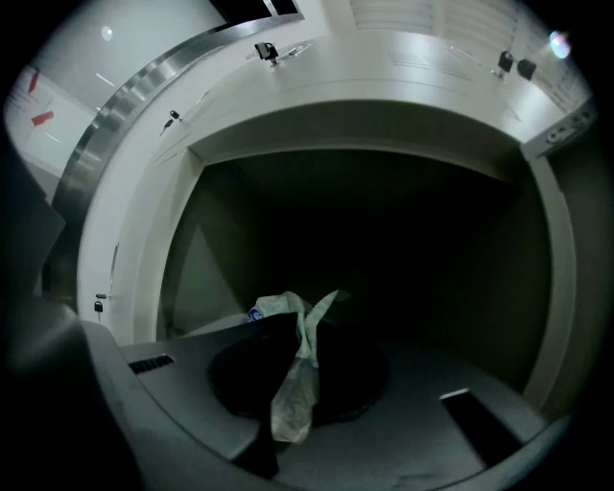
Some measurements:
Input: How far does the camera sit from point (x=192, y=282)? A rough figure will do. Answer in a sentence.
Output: Looking through the camera, point (x=192, y=282) is about 0.16 m away.
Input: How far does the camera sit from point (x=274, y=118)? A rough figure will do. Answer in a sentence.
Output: Looking through the camera, point (x=274, y=118) is about 0.07 m away.
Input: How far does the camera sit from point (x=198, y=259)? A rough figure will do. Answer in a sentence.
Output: Looking through the camera, point (x=198, y=259) is about 0.17 m away.
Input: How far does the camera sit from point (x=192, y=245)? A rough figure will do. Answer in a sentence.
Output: Looking through the camera, point (x=192, y=245) is about 0.15 m away.
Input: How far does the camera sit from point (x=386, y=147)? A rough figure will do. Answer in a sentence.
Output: Looking through the camera, point (x=386, y=147) is about 0.06 m away.
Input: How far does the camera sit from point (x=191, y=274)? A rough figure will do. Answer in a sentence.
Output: Looking through the camera, point (x=191, y=274) is about 0.16 m away.
